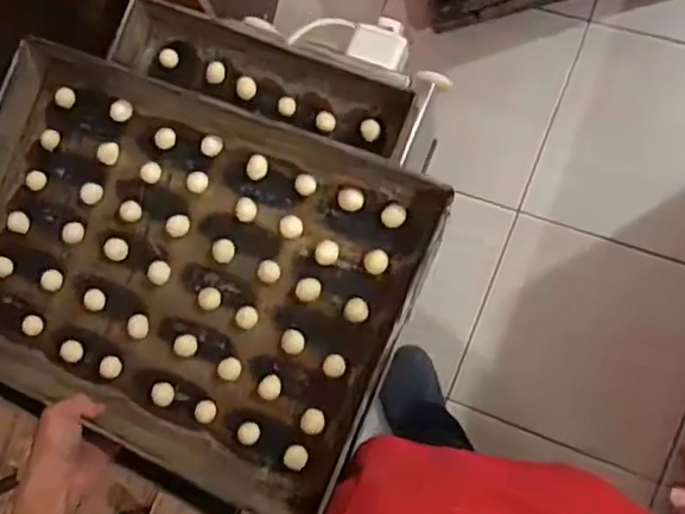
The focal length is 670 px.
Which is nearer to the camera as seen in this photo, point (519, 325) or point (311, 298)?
point (311, 298)

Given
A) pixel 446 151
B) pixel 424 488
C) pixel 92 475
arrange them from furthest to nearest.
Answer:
pixel 446 151, pixel 424 488, pixel 92 475

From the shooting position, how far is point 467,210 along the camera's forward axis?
1383 mm

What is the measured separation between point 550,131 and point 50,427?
112.8 centimetres

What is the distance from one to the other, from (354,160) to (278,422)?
0.936 ft

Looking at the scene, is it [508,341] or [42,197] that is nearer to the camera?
[42,197]

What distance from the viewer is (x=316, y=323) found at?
71.2cm

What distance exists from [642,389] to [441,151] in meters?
0.595

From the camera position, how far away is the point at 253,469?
687 mm

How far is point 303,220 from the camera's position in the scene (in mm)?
723

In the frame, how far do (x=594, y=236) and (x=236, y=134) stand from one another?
0.904m

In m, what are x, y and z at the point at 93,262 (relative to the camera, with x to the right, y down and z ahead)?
(-0.287, 0.007, 0.742)

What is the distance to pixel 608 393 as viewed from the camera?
1388mm

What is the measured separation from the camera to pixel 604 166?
1410 mm

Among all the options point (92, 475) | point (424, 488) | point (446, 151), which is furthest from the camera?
point (446, 151)

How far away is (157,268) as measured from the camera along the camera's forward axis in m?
0.723

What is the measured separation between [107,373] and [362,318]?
28.7 cm

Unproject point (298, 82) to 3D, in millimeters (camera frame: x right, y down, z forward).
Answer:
(-55, -207, 798)

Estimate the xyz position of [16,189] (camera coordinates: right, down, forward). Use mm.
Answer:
(-390, -81, 759)

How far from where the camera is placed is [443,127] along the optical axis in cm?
135.2

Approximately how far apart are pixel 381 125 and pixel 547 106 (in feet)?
2.423

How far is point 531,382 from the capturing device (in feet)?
4.666

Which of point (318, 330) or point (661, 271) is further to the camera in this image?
point (661, 271)
